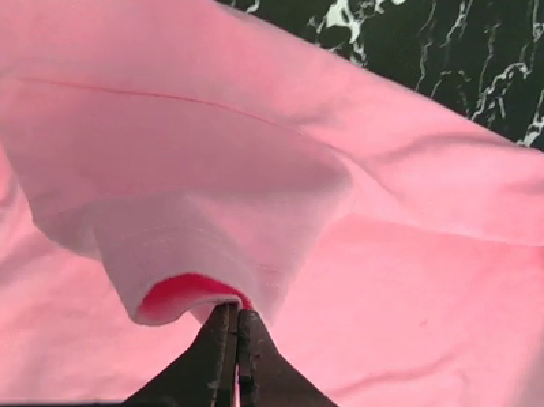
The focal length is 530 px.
excess range of the surface at (480, 400) relative to the surface at (439, 154) (mm)	113
excess range of the surface at (445, 146) relative to the surface at (96, 385) (mm)	88
excess range of the surface at (503, 10) relative to the surface at (206, 355) (mm)	321
the surface at (401, 244) distance to camera (mm)	409
line length the surface at (445, 146) to the surface at (206, 355) (mm)	327
